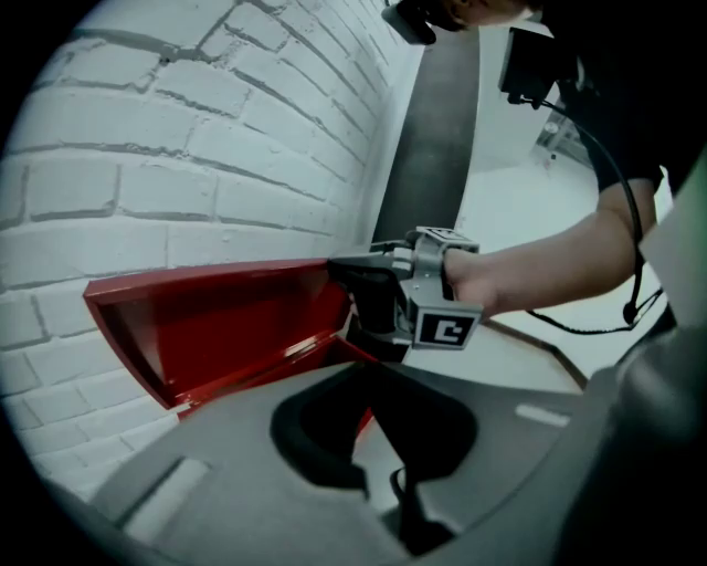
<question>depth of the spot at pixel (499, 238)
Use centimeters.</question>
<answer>Roughly 237.0 cm.</answer>
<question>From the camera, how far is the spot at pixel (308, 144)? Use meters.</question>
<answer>Roughly 0.224 m.</answer>
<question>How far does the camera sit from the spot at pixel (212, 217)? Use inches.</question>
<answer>That's 6.2 in.</answer>
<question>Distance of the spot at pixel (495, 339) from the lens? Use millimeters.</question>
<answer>Roughly 2409 mm from the viewpoint.</answer>
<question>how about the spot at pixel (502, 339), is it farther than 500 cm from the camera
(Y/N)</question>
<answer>N.</answer>
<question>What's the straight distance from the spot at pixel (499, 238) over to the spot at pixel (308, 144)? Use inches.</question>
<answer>My estimate is 134.7 in.</answer>
